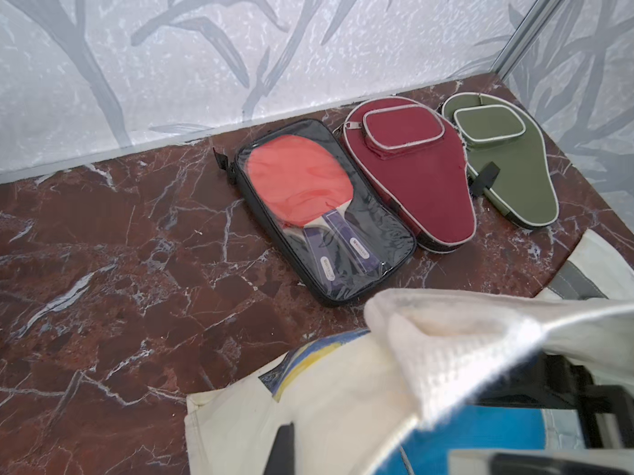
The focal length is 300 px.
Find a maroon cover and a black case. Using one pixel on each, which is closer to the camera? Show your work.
Maroon cover: at (403, 142), depth ≈ 49.0 cm
Black case: at (391, 242), depth ≈ 42.7 cm
Depths: 42.7 < 49.0
Answer: black case
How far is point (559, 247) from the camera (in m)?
0.512
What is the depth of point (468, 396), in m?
0.084
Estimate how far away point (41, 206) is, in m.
0.412
